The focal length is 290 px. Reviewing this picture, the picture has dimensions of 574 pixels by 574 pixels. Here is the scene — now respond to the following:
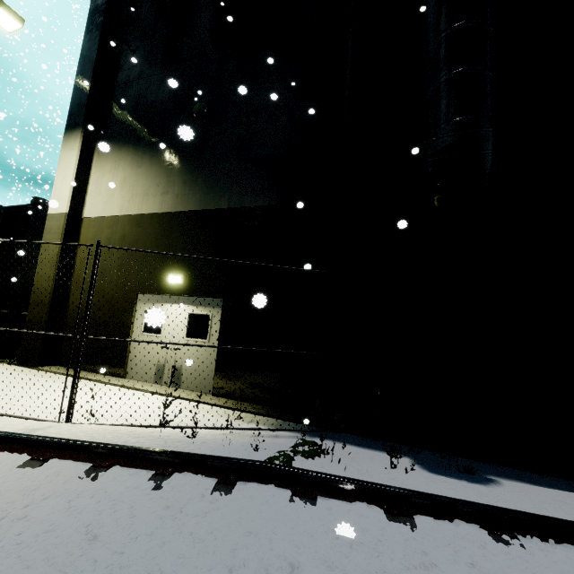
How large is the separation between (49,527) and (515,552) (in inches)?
150

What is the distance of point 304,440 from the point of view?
12.6 feet

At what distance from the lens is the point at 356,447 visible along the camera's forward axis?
5.00 m

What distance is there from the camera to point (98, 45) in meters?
10.3

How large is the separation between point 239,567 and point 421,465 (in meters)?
3.58

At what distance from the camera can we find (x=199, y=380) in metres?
7.53

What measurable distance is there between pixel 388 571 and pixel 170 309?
293 inches

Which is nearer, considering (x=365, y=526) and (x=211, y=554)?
(x=211, y=554)

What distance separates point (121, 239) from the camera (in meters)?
9.14

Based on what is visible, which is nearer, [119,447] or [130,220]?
[119,447]

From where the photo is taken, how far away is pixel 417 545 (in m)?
2.43

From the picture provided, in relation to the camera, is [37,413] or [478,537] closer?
[478,537]

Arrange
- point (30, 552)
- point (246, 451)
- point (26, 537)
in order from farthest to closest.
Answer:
1. point (246, 451)
2. point (26, 537)
3. point (30, 552)

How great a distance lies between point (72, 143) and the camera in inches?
392

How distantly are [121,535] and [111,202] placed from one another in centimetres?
985

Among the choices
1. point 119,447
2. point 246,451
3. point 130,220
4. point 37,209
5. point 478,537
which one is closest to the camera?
point 478,537

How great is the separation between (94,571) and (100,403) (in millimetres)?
5128

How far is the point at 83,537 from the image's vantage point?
2.19 meters

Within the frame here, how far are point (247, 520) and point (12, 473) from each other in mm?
2522

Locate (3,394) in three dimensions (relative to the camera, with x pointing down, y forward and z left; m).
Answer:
(2.33, 6.24, 6.17)

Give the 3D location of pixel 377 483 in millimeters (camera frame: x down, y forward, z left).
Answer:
(2042, 2977, -935)

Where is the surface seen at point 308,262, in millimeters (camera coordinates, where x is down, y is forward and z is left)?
(-596, 6930, -509)

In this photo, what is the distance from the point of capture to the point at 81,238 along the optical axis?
9797 millimetres
